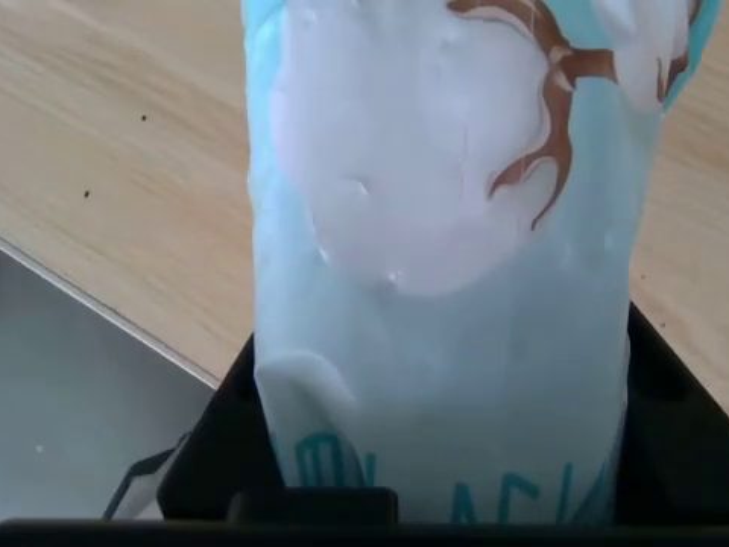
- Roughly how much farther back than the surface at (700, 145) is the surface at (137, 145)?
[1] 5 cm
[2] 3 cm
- 1
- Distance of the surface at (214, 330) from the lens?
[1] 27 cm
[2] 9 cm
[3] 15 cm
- 1
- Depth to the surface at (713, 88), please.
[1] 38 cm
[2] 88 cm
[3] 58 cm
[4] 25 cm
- 4
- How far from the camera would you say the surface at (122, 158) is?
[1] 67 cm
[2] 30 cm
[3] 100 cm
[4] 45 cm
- 2
